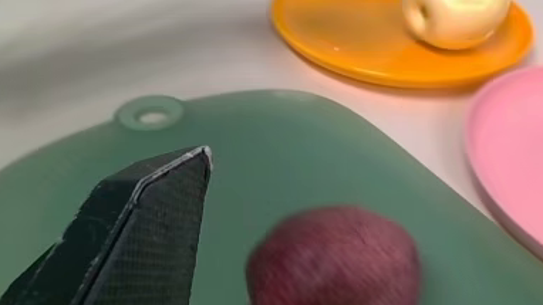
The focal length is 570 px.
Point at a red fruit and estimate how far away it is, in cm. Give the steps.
Location: (331, 284)
Endpoints: (250, 300), (421, 276)
Size in pixels = sqrt((421 - 250)^2 + (300 - 276)^2) = 173 px
Physical size: about 5.9 cm
Depth = focal length * physical size / size in pixels = 570 * 5.9 / 173 = 19.4 cm
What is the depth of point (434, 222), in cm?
27.1
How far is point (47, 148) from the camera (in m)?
0.292
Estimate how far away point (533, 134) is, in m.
0.336
